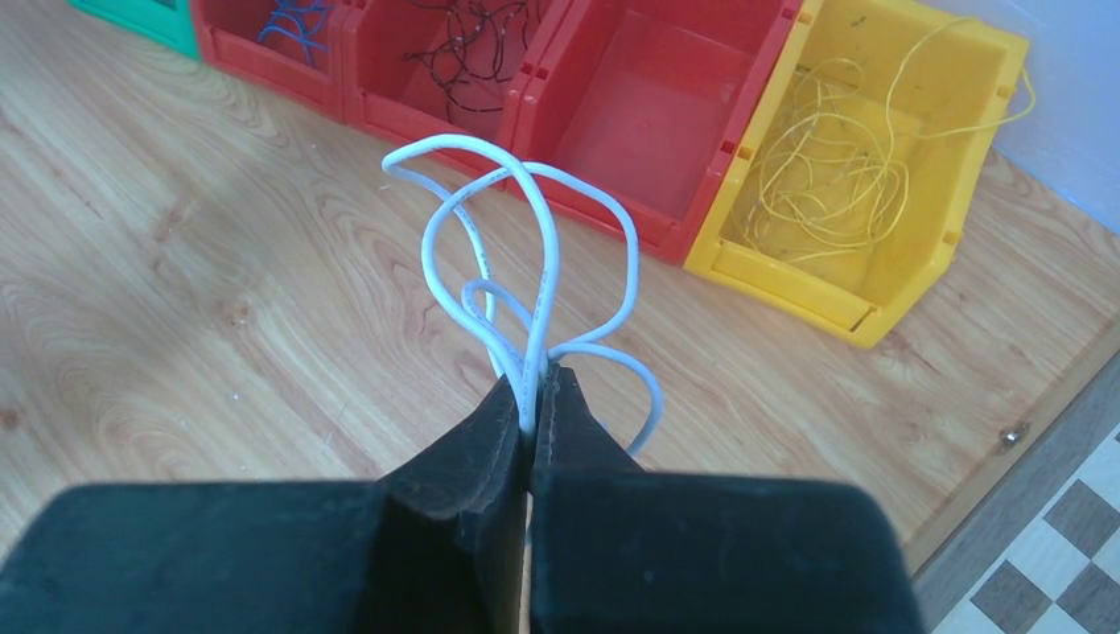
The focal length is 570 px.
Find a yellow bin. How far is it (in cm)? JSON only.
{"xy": [950, 65], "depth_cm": 32.6}
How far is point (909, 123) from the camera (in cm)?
37.7
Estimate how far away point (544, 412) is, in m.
0.108
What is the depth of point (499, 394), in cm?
12.0
